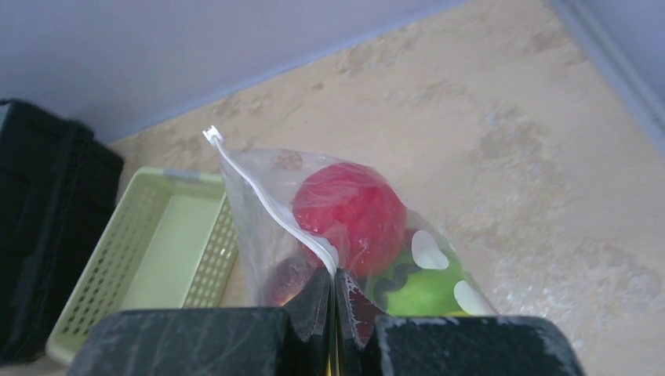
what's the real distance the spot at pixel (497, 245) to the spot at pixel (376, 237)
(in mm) Around 307 millimetres, point to point.
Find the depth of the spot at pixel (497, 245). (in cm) That's 42.0 centimetres.
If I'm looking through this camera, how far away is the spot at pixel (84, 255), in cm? That's 57.1 centimetres.
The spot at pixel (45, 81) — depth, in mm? It's about 642 millimetres away.
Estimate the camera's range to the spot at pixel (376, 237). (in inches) It's about 6.8 inches away.
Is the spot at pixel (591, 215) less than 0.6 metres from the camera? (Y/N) Y.
